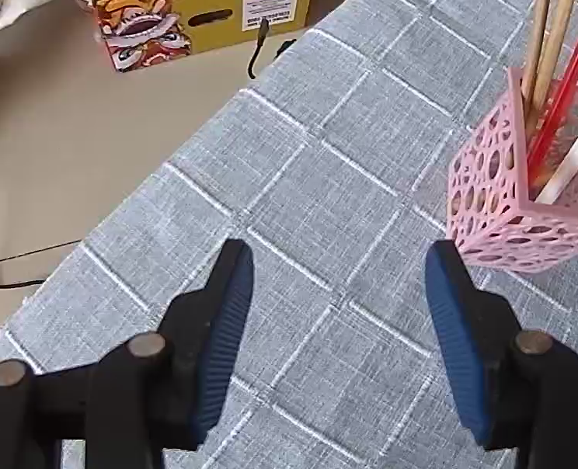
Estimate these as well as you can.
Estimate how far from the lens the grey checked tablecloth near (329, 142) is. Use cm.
29.2
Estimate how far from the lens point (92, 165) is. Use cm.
55.1
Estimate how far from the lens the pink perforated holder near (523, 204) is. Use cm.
18.0
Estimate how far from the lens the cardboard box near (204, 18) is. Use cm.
53.4
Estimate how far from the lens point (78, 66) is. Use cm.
58.2
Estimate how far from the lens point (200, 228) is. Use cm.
27.0
